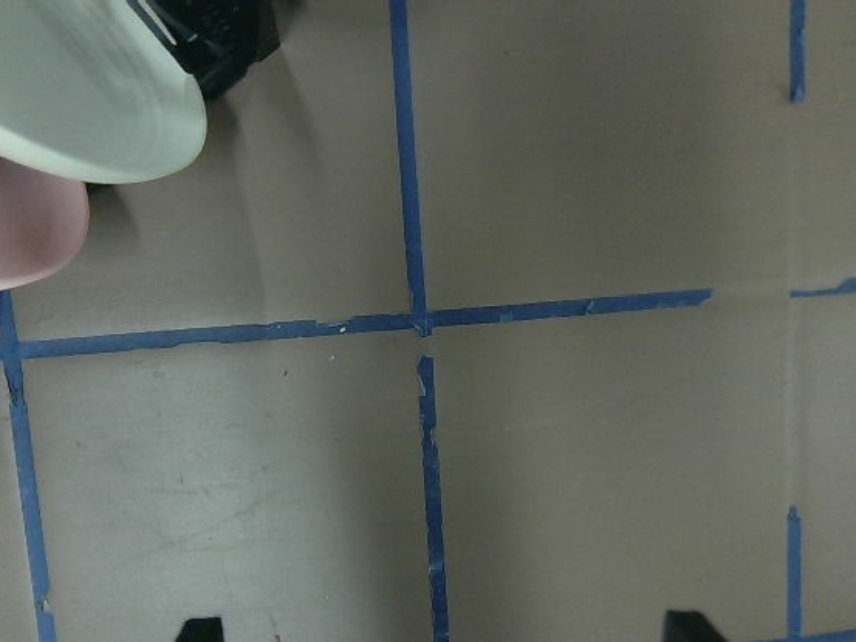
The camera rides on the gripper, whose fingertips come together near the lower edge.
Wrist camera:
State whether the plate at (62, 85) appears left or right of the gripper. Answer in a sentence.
Compared with the jaws, the plate at (62, 85) is off to the left.
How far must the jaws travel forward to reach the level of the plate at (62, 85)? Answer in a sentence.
The plate at (62, 85) lies ahead of the gripper tips, along the gripper axis, by 134 millimeters.
